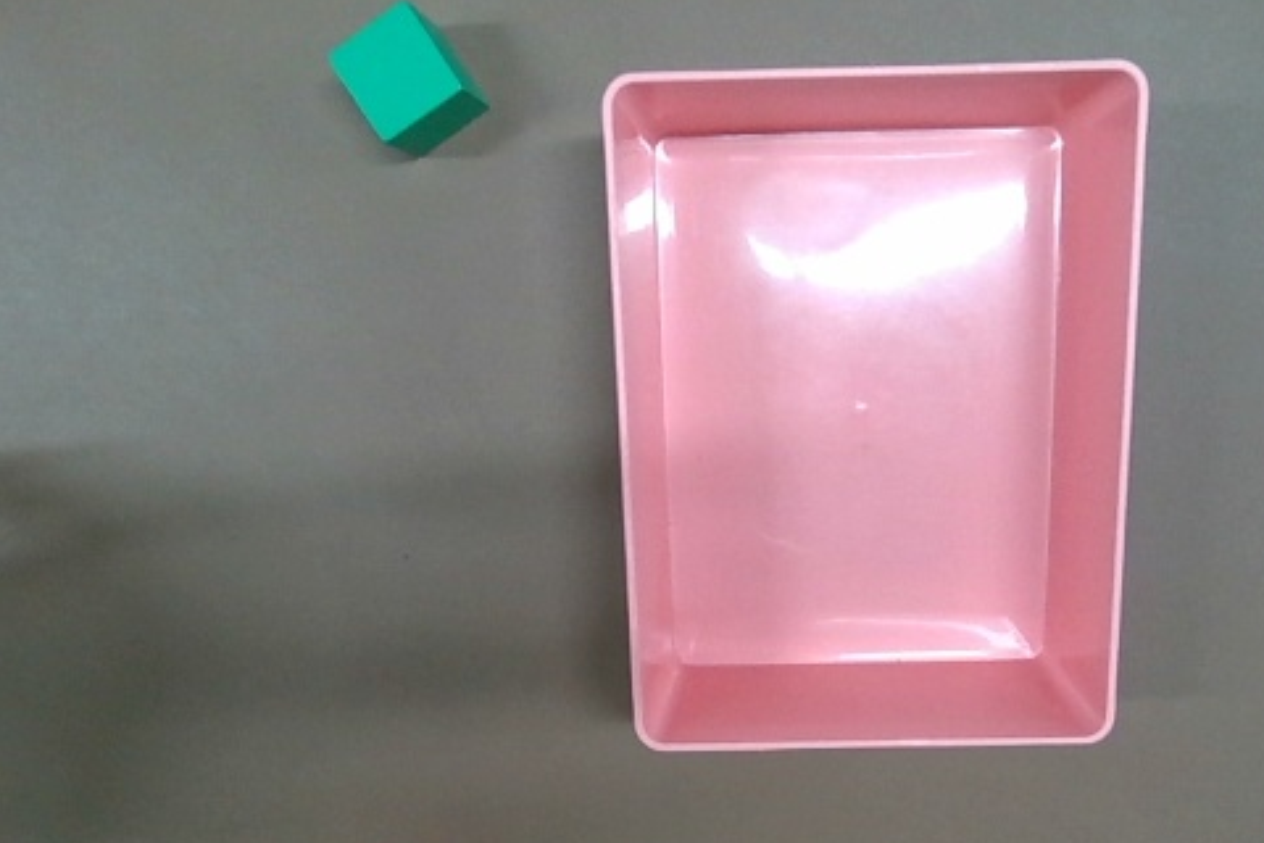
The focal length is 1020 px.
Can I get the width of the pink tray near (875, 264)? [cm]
24.3 centimeters
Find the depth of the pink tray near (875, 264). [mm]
555 millimeters
